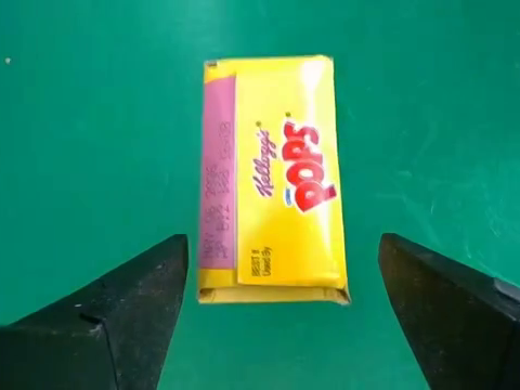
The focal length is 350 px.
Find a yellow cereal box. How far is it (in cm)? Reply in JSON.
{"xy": [272, 244], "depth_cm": 9.3}
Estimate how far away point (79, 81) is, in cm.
24.4
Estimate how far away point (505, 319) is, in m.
0.06
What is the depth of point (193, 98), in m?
0.24
